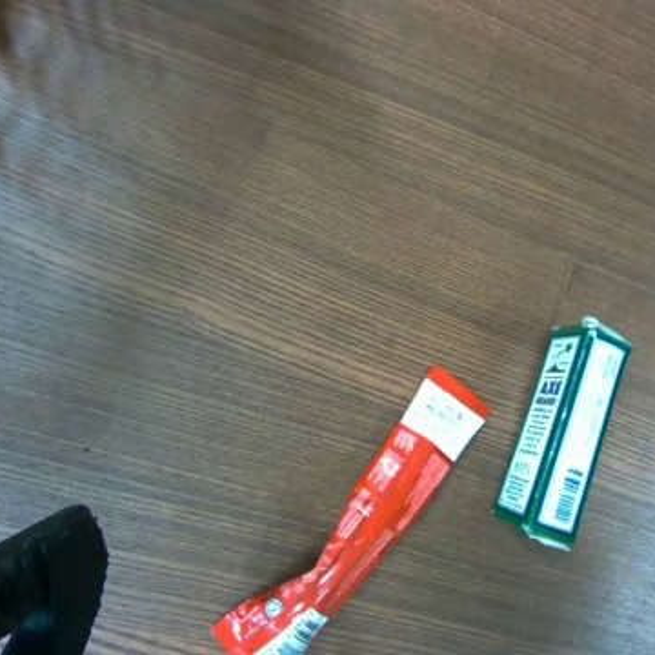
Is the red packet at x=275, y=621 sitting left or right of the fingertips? left
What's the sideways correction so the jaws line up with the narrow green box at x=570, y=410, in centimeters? right by 7.5 centimeters
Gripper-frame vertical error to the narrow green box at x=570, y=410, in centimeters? down by 7.4 centimeters
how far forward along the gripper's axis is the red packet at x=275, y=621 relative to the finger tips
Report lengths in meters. 0.091 meters
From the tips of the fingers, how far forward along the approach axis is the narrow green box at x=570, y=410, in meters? 0.147 meters
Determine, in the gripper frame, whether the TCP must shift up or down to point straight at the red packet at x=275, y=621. down
